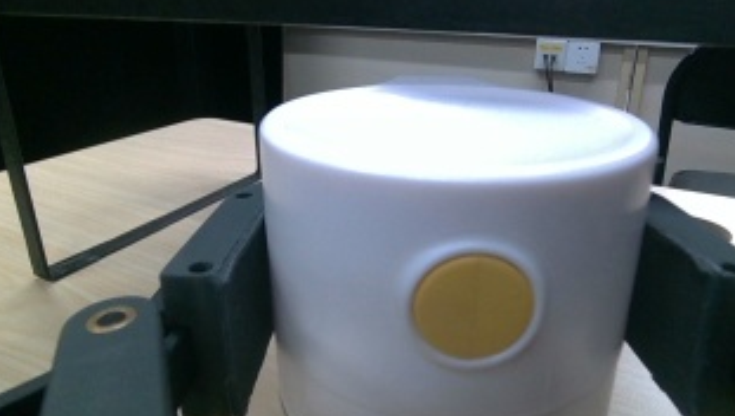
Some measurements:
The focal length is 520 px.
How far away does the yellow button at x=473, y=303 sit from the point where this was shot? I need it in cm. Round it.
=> About 6 cm.
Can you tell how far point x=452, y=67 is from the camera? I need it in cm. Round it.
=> 163 cm from the camera.
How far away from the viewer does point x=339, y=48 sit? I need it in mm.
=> 1791 mm from the camera.
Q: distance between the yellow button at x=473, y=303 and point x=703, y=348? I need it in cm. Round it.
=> Best guess: 4 cm.
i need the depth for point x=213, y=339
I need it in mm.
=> I'd say 74 mm.
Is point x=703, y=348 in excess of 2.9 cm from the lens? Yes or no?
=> Yes
